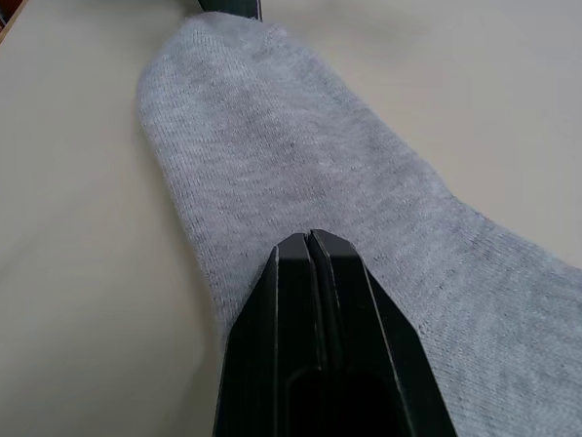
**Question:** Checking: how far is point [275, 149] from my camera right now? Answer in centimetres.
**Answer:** Depth: 11.6 cm.

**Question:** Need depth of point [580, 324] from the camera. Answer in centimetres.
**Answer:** It's 8.8 cm away.

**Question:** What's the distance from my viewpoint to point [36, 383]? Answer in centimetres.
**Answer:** Close to 8.0 cm.

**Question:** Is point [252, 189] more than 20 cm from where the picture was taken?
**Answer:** No

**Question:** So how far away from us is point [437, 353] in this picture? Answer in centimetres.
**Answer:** I'd estimate 8.4 cm.

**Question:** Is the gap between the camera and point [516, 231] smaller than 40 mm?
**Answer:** No

